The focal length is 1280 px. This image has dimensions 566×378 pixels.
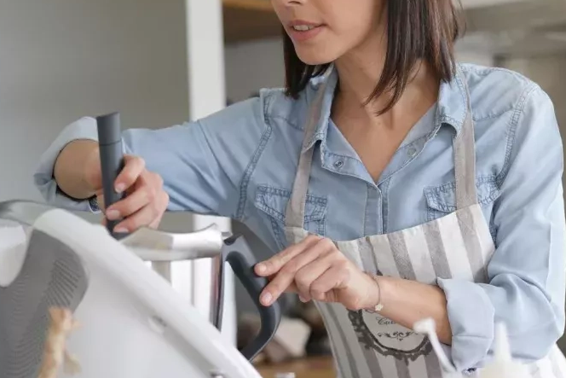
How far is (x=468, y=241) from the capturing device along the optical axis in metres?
1.52

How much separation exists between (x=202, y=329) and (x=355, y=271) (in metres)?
0.26

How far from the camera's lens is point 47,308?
3.48ft

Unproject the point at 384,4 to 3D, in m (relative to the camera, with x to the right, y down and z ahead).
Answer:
(0.12, -0.22, 1.54)

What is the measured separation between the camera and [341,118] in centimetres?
163

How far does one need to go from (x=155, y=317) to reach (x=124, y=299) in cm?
3

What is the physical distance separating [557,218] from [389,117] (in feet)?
0.84

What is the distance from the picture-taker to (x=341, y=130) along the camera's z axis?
1.62 meters

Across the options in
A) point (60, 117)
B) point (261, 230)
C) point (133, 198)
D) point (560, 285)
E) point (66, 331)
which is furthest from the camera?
point (60, 117)

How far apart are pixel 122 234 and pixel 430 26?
59cm

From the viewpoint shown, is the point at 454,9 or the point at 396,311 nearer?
the point at 396,311

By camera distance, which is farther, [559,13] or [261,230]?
[559,13]

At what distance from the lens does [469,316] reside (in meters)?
1.34

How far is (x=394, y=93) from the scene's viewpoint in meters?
1.56

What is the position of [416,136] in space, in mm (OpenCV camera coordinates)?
(163, -64, 1567)

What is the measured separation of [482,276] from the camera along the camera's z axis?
60.8 inches

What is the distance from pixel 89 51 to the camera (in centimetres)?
281

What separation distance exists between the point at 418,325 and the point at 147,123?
2.08m

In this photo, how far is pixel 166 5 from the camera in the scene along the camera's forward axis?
2966mm

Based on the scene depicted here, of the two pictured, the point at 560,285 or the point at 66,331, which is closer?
the point at 66,331

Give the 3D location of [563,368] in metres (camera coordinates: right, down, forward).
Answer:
(0.36, 0.23, 1.60)

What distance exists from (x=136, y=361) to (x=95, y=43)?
187cm

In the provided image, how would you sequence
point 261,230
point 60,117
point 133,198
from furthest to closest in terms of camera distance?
point 60,117, point 261,230, point 133,198
